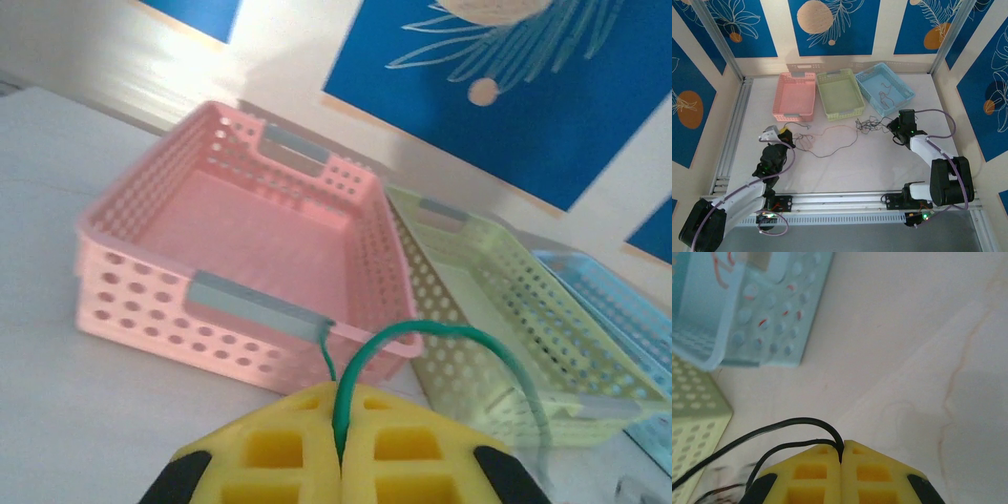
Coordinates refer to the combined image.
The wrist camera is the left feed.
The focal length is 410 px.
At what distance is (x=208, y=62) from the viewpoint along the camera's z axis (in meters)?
0.495

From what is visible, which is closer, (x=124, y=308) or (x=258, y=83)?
(x=124, y=308)

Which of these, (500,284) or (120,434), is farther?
(500,284)

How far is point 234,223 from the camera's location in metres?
0.419

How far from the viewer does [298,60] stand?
49.8 centimetres

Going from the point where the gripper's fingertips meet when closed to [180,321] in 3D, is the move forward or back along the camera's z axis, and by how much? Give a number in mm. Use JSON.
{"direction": "forward", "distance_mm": 145}

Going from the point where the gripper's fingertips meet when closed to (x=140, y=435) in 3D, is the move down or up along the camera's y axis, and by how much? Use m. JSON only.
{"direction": "down", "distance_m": 0.064}

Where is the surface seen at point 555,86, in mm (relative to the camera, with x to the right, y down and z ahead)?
(281, -212, 526)

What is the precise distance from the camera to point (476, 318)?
0.491 meters

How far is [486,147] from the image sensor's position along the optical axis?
0.567 metres

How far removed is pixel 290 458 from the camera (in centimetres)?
7.1

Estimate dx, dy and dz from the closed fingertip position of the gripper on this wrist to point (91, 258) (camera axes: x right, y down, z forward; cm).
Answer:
(-12.9, -3.1, 12.0)

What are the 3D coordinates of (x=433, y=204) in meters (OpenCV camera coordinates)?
(0.119, -0.058, 0.510)

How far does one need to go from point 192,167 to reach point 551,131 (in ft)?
1.536

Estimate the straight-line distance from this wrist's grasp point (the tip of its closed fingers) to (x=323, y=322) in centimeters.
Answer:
13.9

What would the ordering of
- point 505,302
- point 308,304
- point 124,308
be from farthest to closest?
point 505,302 > point 308,304 > point 124,308

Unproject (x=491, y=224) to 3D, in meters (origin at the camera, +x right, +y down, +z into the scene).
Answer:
(0.206, -0.036, 0.551)

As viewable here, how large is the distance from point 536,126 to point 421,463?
0.591 meters

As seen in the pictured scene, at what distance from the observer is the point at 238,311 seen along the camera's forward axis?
8.68 inches

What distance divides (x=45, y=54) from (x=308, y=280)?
41.8 cm

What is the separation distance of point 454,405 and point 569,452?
0.153 meters

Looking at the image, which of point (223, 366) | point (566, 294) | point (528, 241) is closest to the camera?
point (223, 366)

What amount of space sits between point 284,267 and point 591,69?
0.461m

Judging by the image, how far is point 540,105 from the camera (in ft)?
1.766

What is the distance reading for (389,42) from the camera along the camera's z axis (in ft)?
1.610

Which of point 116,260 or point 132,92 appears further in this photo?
point 132,92

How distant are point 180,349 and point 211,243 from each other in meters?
0.139
